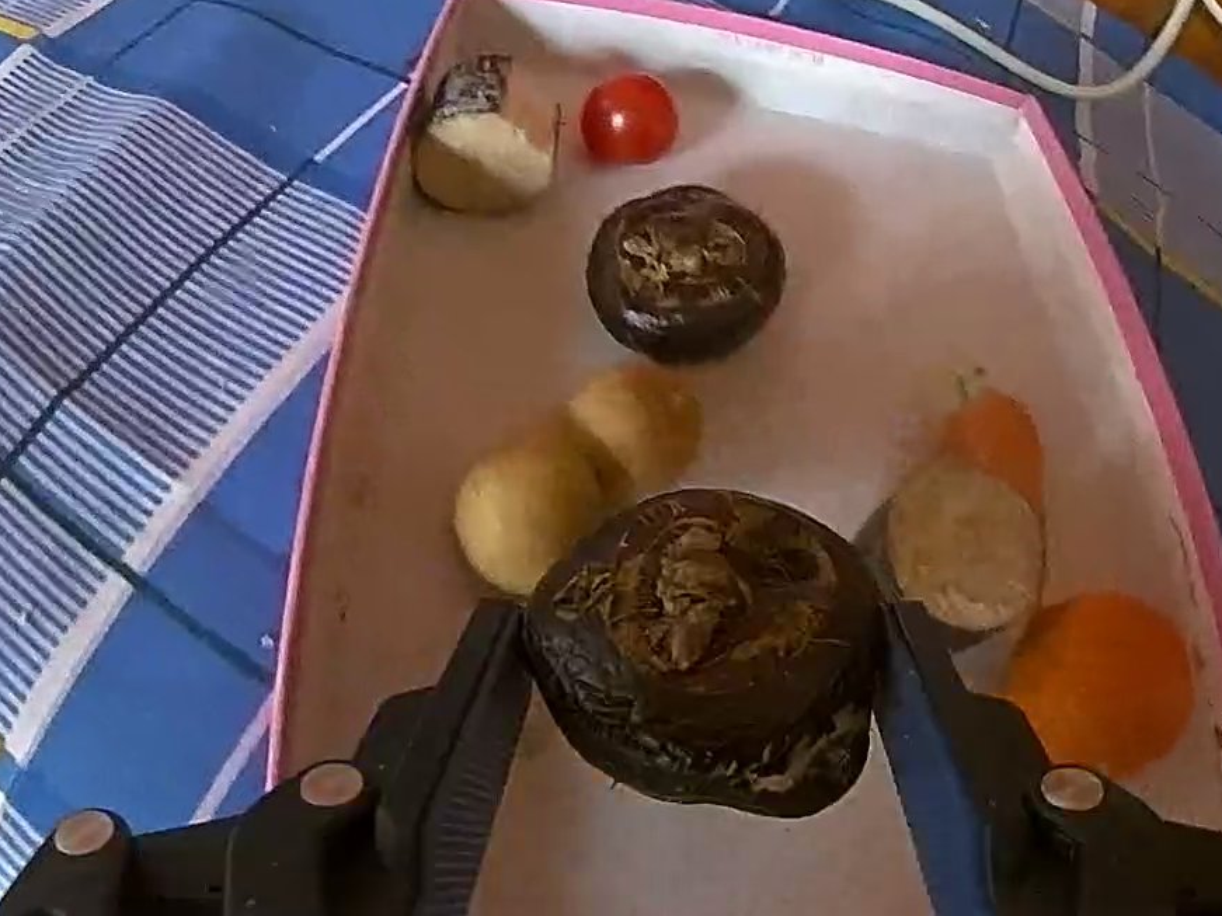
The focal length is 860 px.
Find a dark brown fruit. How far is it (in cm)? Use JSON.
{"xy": [707, 644], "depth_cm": 9.5}
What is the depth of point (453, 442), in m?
0.165
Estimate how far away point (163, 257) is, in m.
0.173
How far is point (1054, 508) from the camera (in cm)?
19.6
